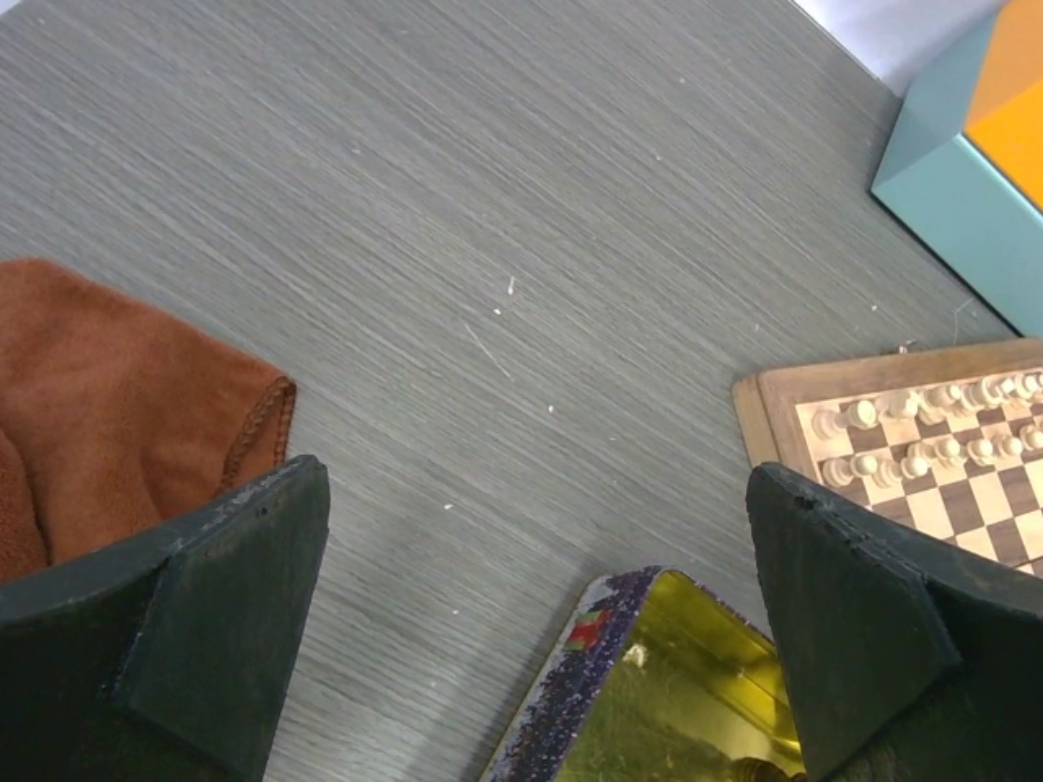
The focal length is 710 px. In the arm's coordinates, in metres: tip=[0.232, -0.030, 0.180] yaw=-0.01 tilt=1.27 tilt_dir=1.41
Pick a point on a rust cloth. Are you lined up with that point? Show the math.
Rust cloth: at (66, 416)
Going straight down, the gripper lands at: (363, 566)
Offset right in the image ≈ -0.109 m
Offset up in the image ≈ 0.036 m
Image right, in the arm's axes = (cos(yaw), sin(yaw)) = (cos(-0.01), sin(-0.01)) = (1.000, -0.010)
Image up, in the arm's axes = (-sin(yaw), cos(yaw)) = (0.010, 1.000)
Move = offset right * image right + offset up * image up = -0.109 * (1.000, -0.010) + 0.036 * (0.010, 1.000) = (-0.109, 0.037) m
Goal = tip + move = (0.232, -0.030) + (-0.109, 0.037) = (0.123, 0.007) m
Distance to move = sqrt((-0.109)^2 + 0.037^2) = 0.115 m
Lined up (within 0.02 m)? 0.115 >= 0.02, so no
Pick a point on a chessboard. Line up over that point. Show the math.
Chessboard: at (1016, 509)
Going straight down, the gripper lands at: (363, 566)
Offset right in the image ≈ 0.398 m
Offset up in the image ≈ 0.054 m
Image right, in the arm's axes = (cos(yaw), sin(yaw)) = (cos(-0.01), sin(-0.01)) = (1.000, -0.010)
Image up, in the arm's axes = (-sin(yaw), cos(yaw)) = (0.010, 1.000)
Move = offset right * image right + offset up * image up = 0.398 * (1.000, -0.010) + 0.054 * (0.010, 1.000) = (0.399, 0.050) m
Goal = tip + move = (0.232, -0.030) + (0.399, 0.050) = (0.631, 0.020) m
Distance to move = sqrt(0.399^2 + 0.050^2) = 0.402 m
Lined up already (within 0.02 m)? 0.402 >= 0.02, so no
